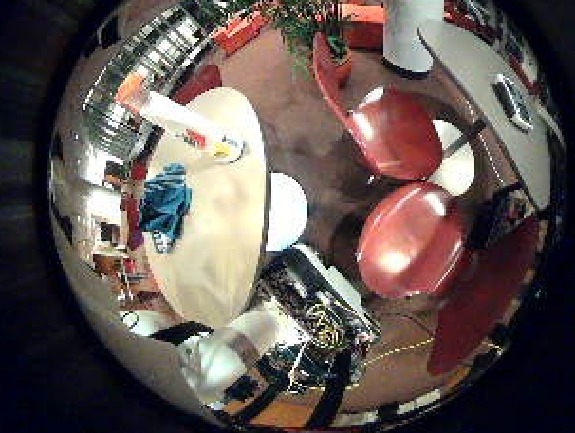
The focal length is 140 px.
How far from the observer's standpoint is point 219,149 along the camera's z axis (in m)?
0.248

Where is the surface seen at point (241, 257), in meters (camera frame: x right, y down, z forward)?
(-0.093, 0.085, 0.293)

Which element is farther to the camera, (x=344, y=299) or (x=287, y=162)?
(x=287, y=162)

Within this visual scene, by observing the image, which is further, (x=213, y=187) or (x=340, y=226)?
(x=340, y=226)

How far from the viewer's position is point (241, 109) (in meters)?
0.305

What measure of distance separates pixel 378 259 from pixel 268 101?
1638 mm

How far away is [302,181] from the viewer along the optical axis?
1.051 meters

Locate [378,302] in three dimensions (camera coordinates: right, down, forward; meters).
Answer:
(0.622, 0.677, 0.867)

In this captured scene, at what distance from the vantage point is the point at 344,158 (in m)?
0.915

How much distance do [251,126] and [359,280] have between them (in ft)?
3.530

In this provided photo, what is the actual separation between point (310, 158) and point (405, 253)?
87.9 centimetres

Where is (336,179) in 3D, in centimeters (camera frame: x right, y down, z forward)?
(34.7, -25.3, 94.5)

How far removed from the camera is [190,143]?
0.224 m

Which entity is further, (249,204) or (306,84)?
(306,84)

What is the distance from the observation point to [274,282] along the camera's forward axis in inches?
15.19

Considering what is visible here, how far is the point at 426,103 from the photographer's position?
564 mm

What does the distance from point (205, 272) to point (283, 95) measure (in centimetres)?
155.4

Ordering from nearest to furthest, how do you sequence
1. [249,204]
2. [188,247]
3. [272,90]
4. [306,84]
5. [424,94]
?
[249,204], [188,247], [424,94], [306,84], [272,90]

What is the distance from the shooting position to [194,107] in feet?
1.432

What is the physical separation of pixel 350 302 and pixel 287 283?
33.4cm

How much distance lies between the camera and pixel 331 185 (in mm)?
964

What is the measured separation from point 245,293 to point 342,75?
1.412m

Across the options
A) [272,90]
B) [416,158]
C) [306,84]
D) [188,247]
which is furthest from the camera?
[272,90]
